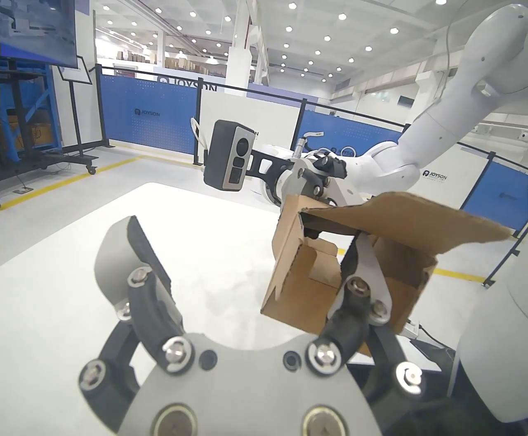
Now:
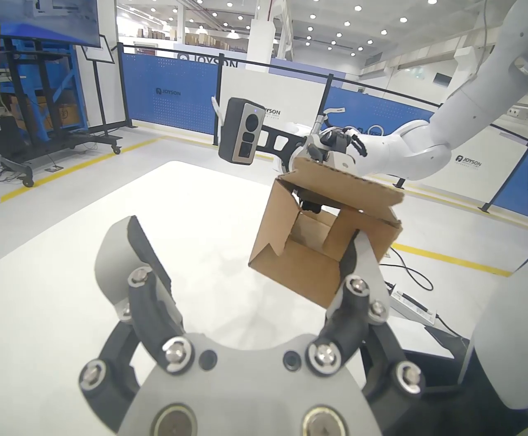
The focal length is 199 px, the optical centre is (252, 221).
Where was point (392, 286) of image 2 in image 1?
hidden
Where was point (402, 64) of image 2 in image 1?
[369, 88]
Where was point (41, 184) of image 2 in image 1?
[9, 207]
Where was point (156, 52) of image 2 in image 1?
[135, 74]
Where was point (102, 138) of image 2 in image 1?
[76, 158]
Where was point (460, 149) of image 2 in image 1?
[427, 166]
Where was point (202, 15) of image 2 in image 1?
[182, 40]
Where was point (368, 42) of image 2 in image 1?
[337, 69]
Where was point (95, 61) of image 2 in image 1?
[71, 81]
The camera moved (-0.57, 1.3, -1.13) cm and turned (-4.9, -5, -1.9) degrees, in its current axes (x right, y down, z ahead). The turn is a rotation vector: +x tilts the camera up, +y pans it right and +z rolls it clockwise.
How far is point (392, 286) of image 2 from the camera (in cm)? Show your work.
In image 1: hidden, so can't triangulate
Estimated depth ~ 116.1 cm
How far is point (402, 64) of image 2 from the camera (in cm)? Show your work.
In image 1: (369, 88)
Lens distortion: too large to triangulate
Estimated depth ~ 427.8 cm
